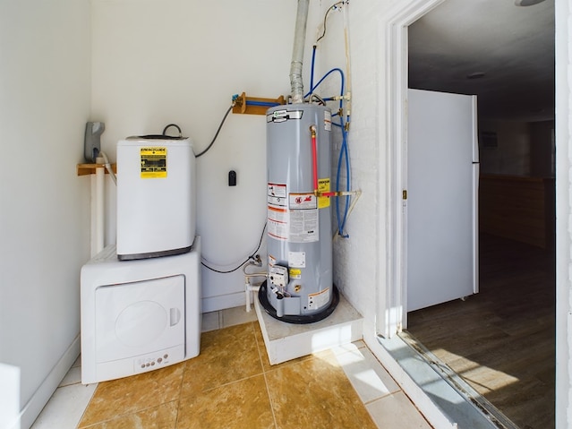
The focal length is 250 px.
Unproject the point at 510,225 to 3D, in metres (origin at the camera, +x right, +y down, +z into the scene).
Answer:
(3.60, 0.17, 3.96)

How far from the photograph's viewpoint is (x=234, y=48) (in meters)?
2.07

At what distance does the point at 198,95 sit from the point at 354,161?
53.2 inches

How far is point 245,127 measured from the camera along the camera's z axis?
213 centimetres

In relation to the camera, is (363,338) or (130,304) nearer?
(130,304)

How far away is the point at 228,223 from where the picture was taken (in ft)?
7.06

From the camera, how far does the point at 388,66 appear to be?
4.77 ft

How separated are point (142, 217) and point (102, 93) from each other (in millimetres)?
1088

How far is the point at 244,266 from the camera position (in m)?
2.17

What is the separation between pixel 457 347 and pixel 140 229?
2122 millimetres

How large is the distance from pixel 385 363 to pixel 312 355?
446 millimetres

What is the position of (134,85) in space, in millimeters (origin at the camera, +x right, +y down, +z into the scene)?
(-1139, -970, 1869)

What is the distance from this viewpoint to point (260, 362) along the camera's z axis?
156cm

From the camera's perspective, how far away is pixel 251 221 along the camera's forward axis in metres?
2.21

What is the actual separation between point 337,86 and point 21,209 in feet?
6.88

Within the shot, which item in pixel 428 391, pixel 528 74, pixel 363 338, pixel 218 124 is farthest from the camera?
pixel 528 74

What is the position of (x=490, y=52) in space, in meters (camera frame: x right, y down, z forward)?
(2.03, -1.61, 2.47)

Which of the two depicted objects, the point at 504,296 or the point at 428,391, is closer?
the point at 428,391

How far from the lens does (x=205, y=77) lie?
6.61 ft

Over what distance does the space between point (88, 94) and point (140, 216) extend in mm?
1062

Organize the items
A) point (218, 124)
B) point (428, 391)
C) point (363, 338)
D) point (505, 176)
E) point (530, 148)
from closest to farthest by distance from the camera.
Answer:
point (428, 391) → point (363, 338) → point (218, 124) → point (505, 176) → point (530, 148)

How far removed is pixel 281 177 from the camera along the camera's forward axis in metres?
1.63

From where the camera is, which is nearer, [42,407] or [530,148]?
[42,407]
